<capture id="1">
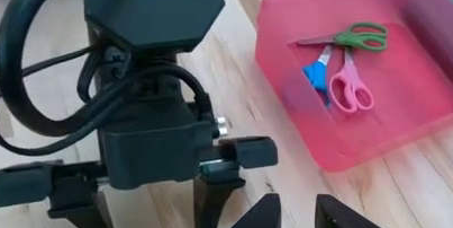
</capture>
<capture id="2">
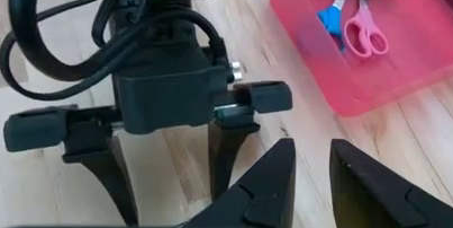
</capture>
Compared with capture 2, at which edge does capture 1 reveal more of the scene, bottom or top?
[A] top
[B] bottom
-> A
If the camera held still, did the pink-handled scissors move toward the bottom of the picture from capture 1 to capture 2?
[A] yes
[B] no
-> B
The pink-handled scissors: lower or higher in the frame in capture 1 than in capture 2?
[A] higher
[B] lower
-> B
